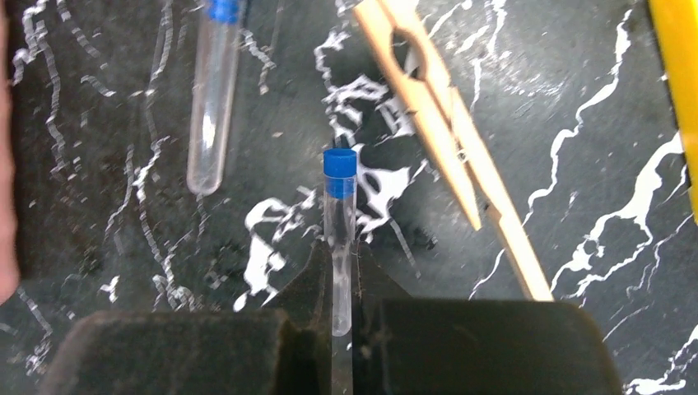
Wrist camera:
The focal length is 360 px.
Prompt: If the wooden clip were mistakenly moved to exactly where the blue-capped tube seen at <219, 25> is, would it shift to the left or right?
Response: Left

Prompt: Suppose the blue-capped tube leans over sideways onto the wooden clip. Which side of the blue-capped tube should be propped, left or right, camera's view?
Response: Right

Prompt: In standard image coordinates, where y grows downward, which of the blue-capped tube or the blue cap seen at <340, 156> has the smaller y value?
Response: The blue-capped tube

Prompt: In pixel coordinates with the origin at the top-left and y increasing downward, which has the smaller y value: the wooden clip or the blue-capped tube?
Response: The blue-capped tube

